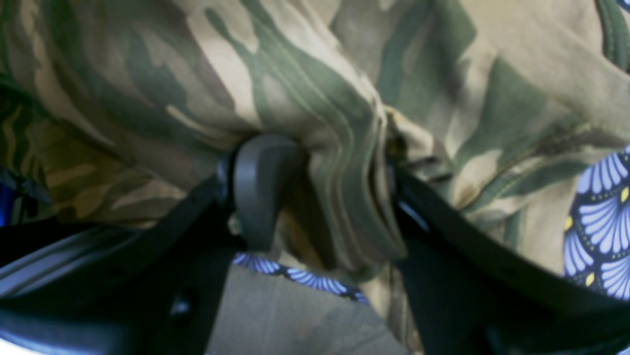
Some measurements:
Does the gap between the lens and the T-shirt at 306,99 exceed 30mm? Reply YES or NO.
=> YES
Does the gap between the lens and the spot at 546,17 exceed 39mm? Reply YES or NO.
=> YES
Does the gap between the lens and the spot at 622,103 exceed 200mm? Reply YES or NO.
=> NO
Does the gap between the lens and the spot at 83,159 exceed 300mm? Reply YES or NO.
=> NO
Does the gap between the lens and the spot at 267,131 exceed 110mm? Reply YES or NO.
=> NO
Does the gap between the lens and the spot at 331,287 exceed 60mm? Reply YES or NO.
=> YES
